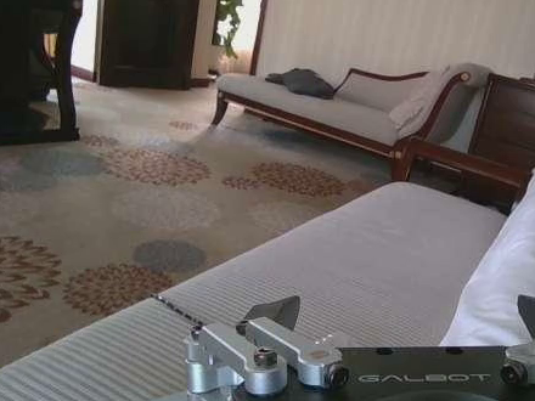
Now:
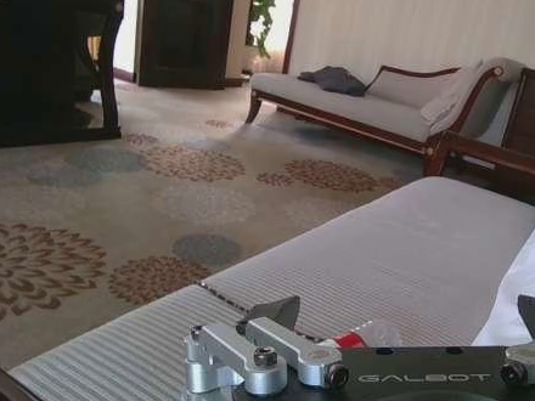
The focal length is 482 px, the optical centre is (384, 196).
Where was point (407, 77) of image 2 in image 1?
[376, 80]
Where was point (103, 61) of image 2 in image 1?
[61, 59]
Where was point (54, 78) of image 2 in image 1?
[6, 76]
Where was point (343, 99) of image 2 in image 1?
[311, 101]
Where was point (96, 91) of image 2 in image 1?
[53, 90]
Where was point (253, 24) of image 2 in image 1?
[220, 24]
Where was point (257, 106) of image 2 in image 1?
[223, 107]
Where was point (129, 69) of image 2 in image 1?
[89, 68]
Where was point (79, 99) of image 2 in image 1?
[34, 98]
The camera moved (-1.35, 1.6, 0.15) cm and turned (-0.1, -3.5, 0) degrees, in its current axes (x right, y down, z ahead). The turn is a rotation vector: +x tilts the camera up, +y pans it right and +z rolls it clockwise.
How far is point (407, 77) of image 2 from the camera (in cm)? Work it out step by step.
In image 1: (376, 80)
Lens distortion: small
With the camera's turn undone = (376, 80) rotated by (0.1, 3.5, 0) degrees = (405, 79)
Shift in x = 405 - 407 = -2 px, too small to triangulate
Depth by eye: about 370.4 cm
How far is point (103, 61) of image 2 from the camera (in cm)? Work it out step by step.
In image 1: (61, 59)
Lens distortion: small
With the camera's turn undone = (61, 59) rotated by (0.1, 3.5, 0) degrees = (102, 63)
Shift in y = 63 - 61 = 2 px, too small to triangulate
Depth by eye: about 250.4 cm
